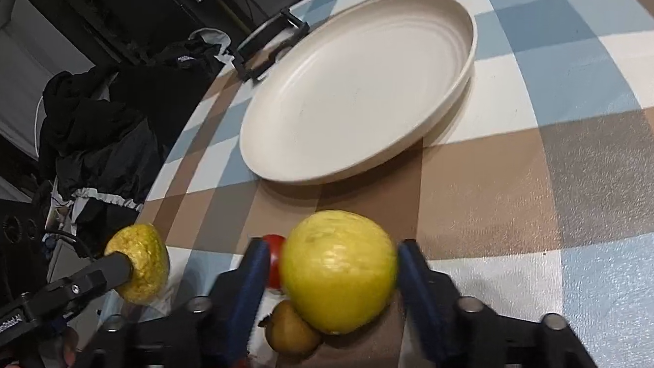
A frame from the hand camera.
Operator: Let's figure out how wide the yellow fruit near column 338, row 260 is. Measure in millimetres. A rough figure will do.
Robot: Roughly 45 mm.
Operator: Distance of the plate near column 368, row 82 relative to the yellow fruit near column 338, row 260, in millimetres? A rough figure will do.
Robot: Roughly 159 mm.
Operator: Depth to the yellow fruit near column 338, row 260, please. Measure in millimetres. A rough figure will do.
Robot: Roughly 103 mm.
